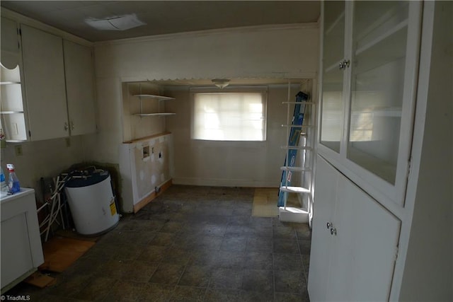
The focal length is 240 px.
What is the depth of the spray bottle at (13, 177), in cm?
208.6
